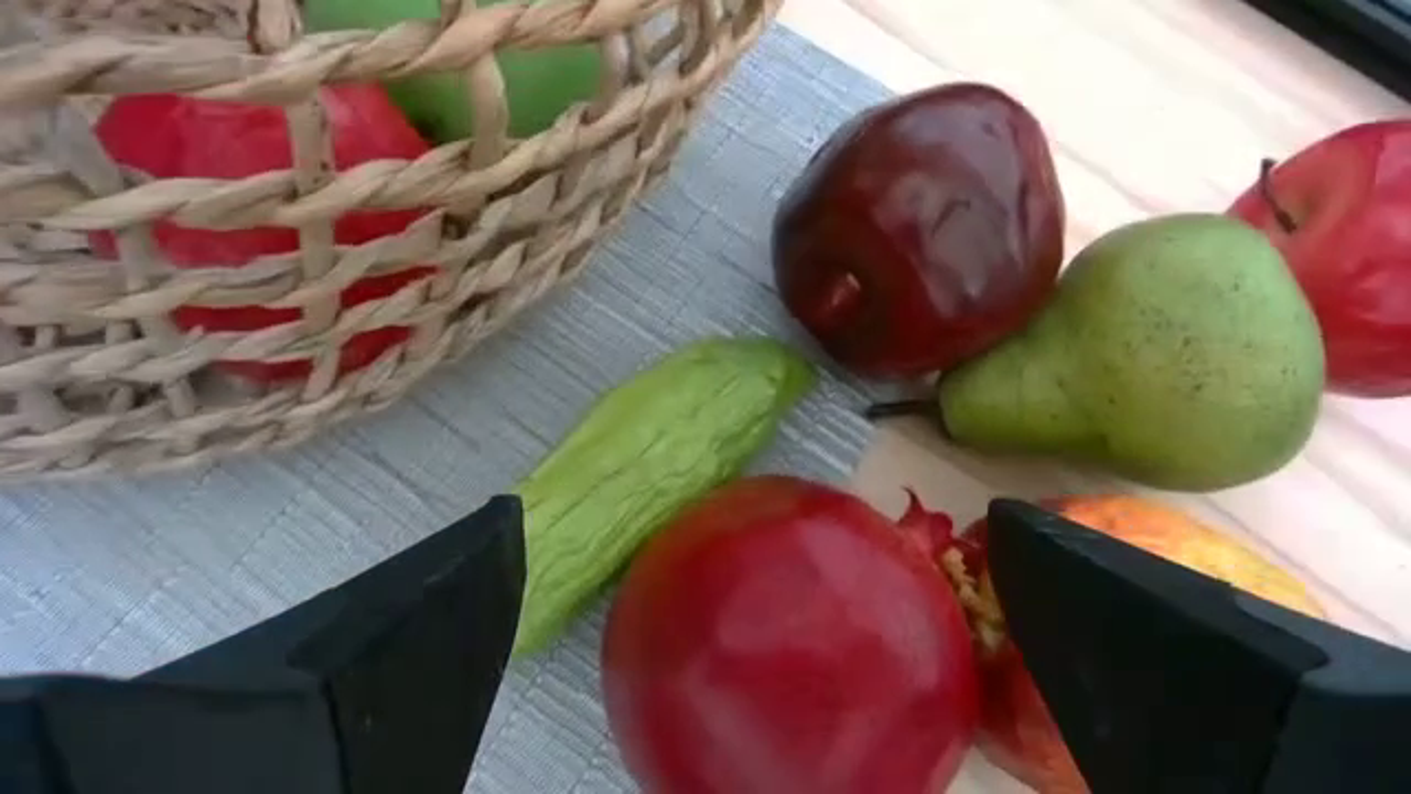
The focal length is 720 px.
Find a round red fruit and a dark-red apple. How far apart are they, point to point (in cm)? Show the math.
Round red fruit: pixel (794, 649), depth ≈ 13.5 cm
Dark-red apple: pixel (924, 221), depth ≈ 17.6 cm
Gap across the image ≈ 9.9 cm
Depth gap = 17.6 - 13.5 = 4.1 cm
Straight-line distance = sqrt(gap across the image^2 + depth gap^2) = sqrt(9.9^2 + 4.1^2) = 10.7 cm
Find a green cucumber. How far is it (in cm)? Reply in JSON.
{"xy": [642, 466], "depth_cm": 17.6}
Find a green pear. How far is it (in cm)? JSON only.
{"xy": [1147, 356], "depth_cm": 17.5}
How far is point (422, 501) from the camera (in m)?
0.207
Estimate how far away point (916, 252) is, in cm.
17.7
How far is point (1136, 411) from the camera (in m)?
0.180
